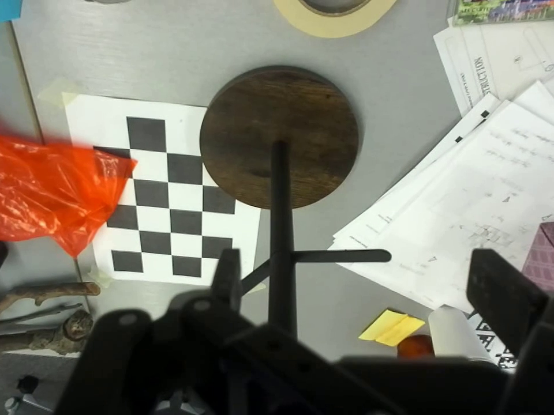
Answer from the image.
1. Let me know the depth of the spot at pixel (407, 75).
I'd estimate 16.4 inches.
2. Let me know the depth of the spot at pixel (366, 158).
I'd estimate 18.6 inches.
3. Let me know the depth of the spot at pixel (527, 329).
I'd estimate 5.0 inches.
